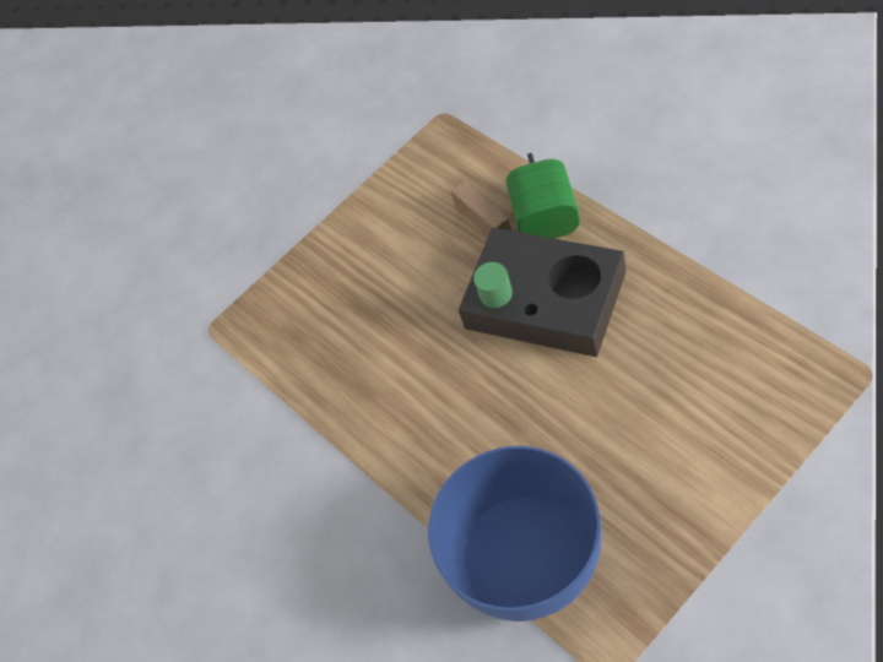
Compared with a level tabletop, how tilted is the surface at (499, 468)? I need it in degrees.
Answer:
82
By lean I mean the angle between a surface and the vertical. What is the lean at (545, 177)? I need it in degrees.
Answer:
89
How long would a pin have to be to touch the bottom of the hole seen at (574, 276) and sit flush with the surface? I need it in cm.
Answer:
2.1
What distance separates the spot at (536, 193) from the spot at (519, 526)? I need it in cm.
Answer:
24.5
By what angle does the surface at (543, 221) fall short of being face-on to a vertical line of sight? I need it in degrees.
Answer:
90
